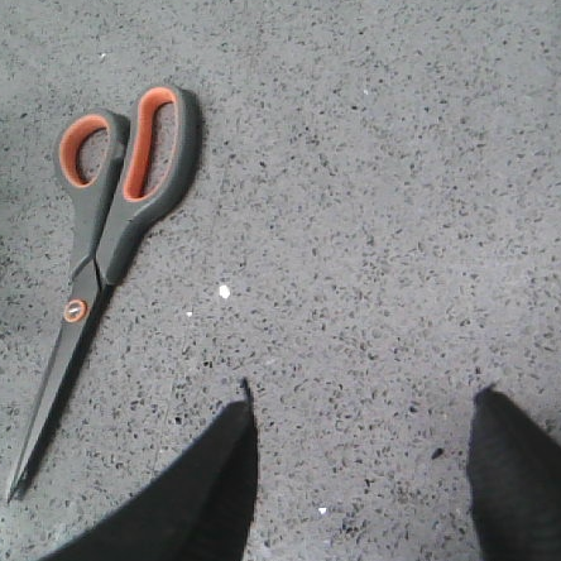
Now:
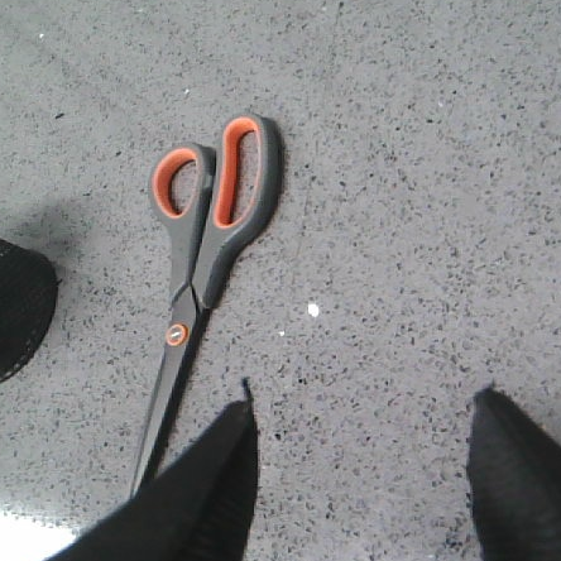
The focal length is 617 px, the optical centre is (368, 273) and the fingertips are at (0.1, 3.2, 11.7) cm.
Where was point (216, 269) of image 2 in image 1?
[123, 244]
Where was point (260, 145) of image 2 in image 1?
[178, 118]
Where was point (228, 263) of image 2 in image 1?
[136, 238]
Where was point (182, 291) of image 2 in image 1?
[84, 265]
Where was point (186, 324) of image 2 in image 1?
[86, 300]
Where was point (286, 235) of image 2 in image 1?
[200, 213]
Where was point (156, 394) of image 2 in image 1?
[49, 373]
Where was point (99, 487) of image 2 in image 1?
out of view
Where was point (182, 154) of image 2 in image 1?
[93, 121]
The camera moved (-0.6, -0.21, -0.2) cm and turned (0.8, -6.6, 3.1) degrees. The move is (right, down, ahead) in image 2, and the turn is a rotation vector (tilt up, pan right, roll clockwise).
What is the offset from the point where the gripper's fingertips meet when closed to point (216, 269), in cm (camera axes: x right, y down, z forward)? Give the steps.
In image 1: (123, 244)
Lens distortion: small, but the point shifts too little to triangulate reliably
Depth by eye ≈ 29.8 cm
Right of the camera = (x − centre x) × depth ÷ focal length = (216 − 368) × 29.8 ÷ 617 = -7.3 cm
Down from the camera = (y − centre y) × depth ÷ focal length = (269 − 273) × 29.8 ÷ 617 = -0.2 cm
Offset = (right, down, depth) − fingertips = (-7.3, -0.2, 29.8) − (0.1, 3.2, 11.7) = (-7.4, -3.4, 18.1) cm
Is that point where the fingertips would close? no
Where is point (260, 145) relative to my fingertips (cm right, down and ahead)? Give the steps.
In image 1: (178, 118)
Lens distortion: small, but the point shifts too little to triangulate reliably
Depth by eye ≈ 31.4 cm
Right of the camera = (x − centre x) × depth ÷ focal length = (260 − 368) × 31.4 ÷ 617 = -5.5 cm
Down from the camera = (y − centre y) × depth ÷ focal length = (145 − 273) × 31.4 ÷ 617 = -6.5 cm
Offset = (right, down, depth) − fingertips = (-5.5, -6.5, 31.4) − (0.1, 3.2, 11.7) = (-5.6, -9.7, 19.7) cm
Is that point where the fingertips would close? no
